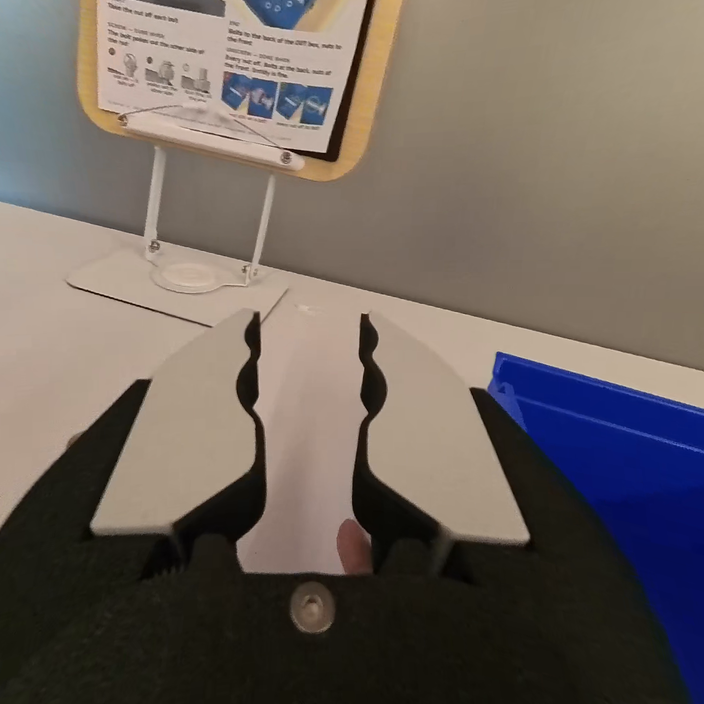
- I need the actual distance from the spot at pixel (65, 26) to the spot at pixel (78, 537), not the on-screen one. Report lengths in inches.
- About 24.9 inches
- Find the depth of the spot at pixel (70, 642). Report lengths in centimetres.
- About 4.3 centimetres
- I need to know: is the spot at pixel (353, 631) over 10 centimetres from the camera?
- No
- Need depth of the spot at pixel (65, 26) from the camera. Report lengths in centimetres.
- About 41.2 centimetres
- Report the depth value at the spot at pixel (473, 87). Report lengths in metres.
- About 0.427 metres
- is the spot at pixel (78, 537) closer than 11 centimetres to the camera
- Yes
